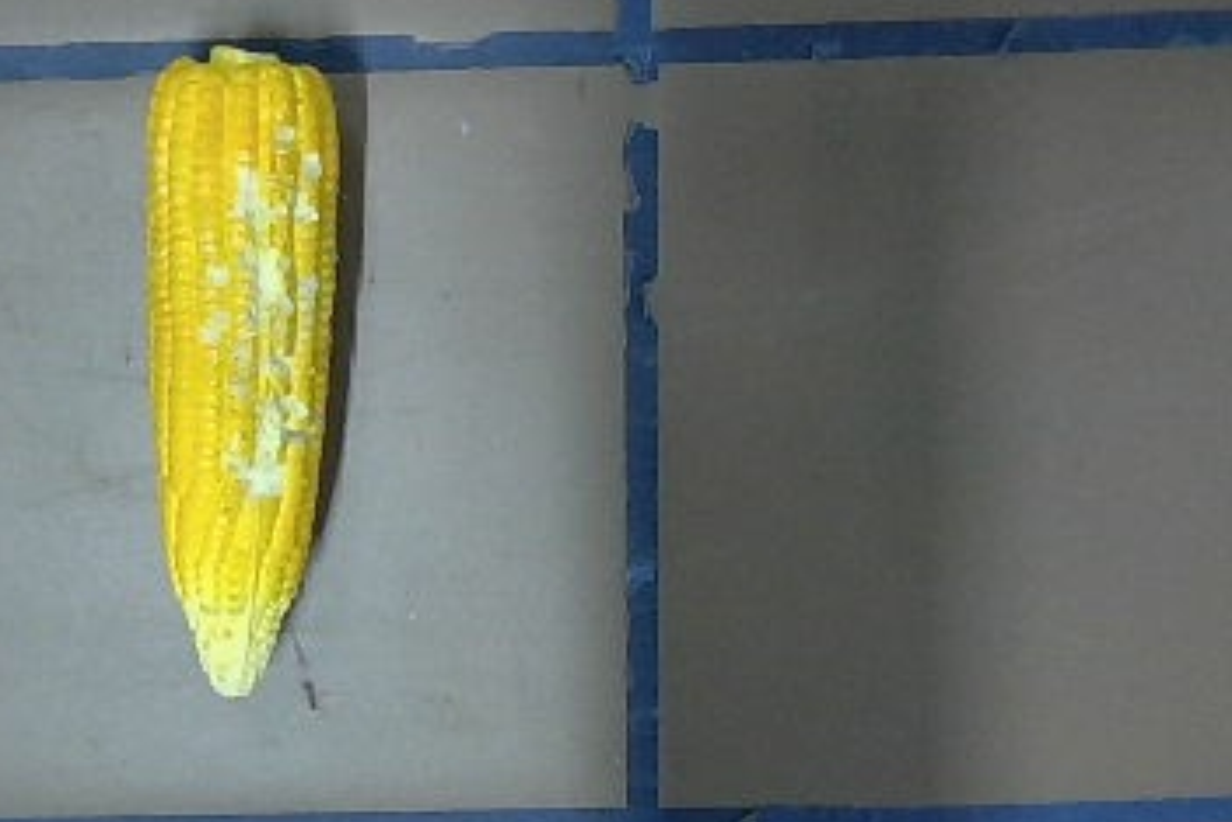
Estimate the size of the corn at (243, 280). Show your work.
Actual size ~ 18.3 cm
Opposite edges: (243, 50), (243, 694)
Size in the image = 694 - 50 = 644 px
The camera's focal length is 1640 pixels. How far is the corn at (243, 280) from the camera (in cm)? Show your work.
Distance from the camera = focal length * actual size / size in the image = 1640 * 18.3 / 644 = 46.6 cm
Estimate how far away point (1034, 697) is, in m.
0.503
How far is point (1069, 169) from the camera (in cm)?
46.4
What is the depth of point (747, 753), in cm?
50.9
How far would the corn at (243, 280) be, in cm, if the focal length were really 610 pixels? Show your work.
Distance from the camera = focal length * actual size / size in the image = 610 * 18.3 / 644 = 17.3 cm
